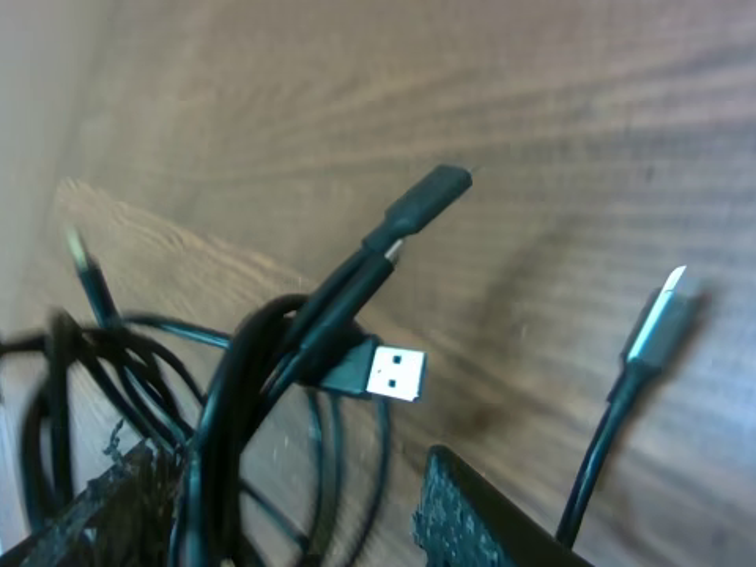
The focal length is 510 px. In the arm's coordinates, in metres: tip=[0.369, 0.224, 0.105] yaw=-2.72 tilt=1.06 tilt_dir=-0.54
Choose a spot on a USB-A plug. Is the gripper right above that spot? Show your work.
USB-A plug: pixel (391, 374)
Going straight down, the gripper lands at: (552, 475)
Offset right in the picture ≈ -0.006 m
Offset up in the picture ≈ 0.023 m
Picture right, in the arm's axes = (cos(yaw), sin(yaw)) = (cos(-2.72), sin(-2.72)) = (-0.912, -0.409)
Picture up, in the arm's axes = (-sin(yaw), cos(yaw)) = (0.409, -0.912)
Move = offset right · picture right + offset up · picture up = -0.006 · (-0.912, -0.409) + 0.023 · (0.409, -0.912) = (0.015, -0.019) m
New position = tip + move = (0.369, 0.224) + (0.015, -0.019) = (0.384, 0.205) m
Distance to move = √(0.015² + (-0.019)²) = 0.024 m
Lined up (within 0.02 m)? 0.024 ≥ 0.02, so no
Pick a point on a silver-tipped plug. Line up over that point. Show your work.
Silver-tipped plug: pixel (659, 315)
Going straight down, the gripper lands at: (552, 475)
Offset right in the picture ≈ 0.041 m
Offset up in the picture ≈ 0.046 m
Picture right, in the arm's axes = (cos(yaw), sin(yaw)) = (cos(-2.72), sin(-2.72)) = (-0.912, -0.409)
Picture up, in the arm's axes = (-sin(yaw), cos(yaw)) = (0.409, -0.912)
Move = offset right · picture right + offset up · picture up = 0.041 · (-0.912, -0.409) + 0.046 · (0.409, -0.912) = (-0.019, -0.059) m
New position = tip + move = (0.369, 0.224) + (-0.019, -0.059) = (0.350, 0.165) m
Distance to move = √((-0.019)² + (-0.059)²) = 0.062 m
Already lined up (within 0.02 m)? 0.062 ≥ 0.02, so no
